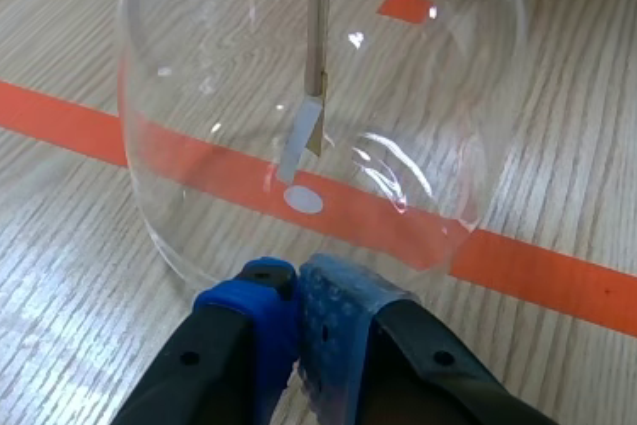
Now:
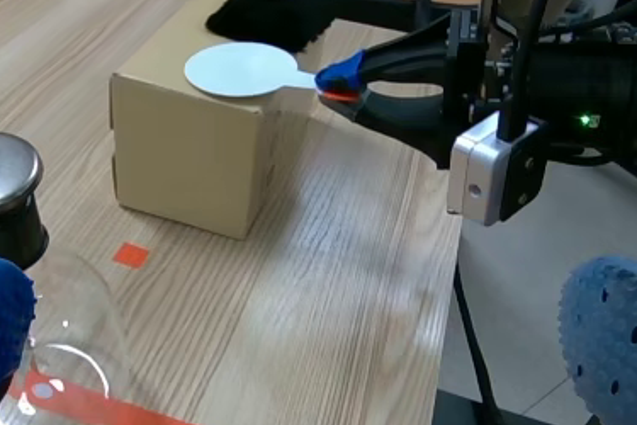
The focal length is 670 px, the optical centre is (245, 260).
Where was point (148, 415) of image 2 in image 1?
[506, 244]
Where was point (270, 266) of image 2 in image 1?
out of view
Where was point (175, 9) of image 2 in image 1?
out of view
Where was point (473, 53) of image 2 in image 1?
out of view
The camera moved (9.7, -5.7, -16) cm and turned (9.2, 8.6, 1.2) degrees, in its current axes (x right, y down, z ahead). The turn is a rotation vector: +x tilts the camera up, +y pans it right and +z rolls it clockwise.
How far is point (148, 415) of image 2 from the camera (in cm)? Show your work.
Match in image 1: (506, 244)
Lens distortion: small
With the camera's turn undone = (506, 244) rotated by (-9.2, -8.6, -1.2) degrees = (398, 346)
Disparity in x = 398 - 148 = 250 px
Pixels from centre = 398 - 245 = 153 px
Depth = (focal length * move right - pixels from centre * move ahead) / disparity = (670 * 9.7 - 153 * (-16)) / 250 = (6499 - (-2448)) / 250 = 8947 / 250 = 35.8 cm
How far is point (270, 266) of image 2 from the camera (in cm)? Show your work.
Match in image 1: out of view, so can't triangulate
Depth by eye ~ 44.6 cm
